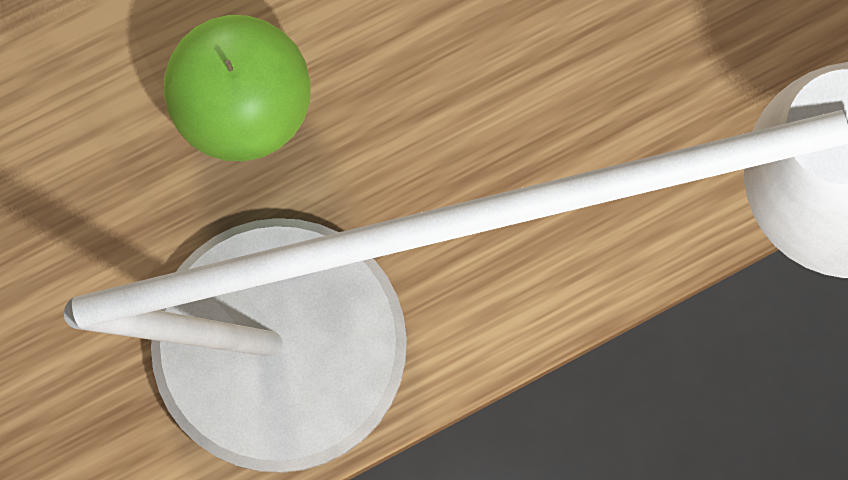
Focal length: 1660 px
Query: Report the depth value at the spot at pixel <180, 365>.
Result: 775 mm
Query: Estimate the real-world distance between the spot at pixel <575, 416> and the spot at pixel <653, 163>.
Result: 1129 mm
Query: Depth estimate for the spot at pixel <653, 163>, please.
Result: 571 mm
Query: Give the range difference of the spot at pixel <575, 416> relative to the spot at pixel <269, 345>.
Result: 916 mm
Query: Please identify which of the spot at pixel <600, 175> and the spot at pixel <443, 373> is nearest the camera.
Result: The spot at pixel <600, 175>
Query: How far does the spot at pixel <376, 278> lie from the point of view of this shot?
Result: 783 mm
